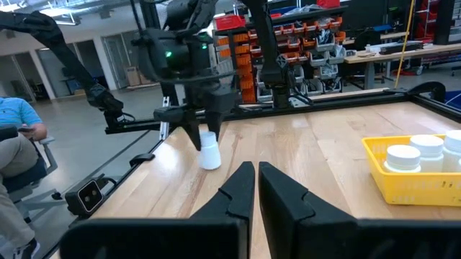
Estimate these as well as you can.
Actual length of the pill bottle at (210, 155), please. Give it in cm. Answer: My estimate is 8.0 cm.
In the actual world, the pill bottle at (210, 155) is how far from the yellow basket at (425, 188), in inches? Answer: About 13.5 in apart.
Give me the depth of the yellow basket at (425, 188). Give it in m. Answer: The depth is 0.295 m.
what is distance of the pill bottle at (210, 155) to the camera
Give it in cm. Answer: Depth: 47.7 cm.
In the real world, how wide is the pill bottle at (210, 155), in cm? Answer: 3.7 cm or so.
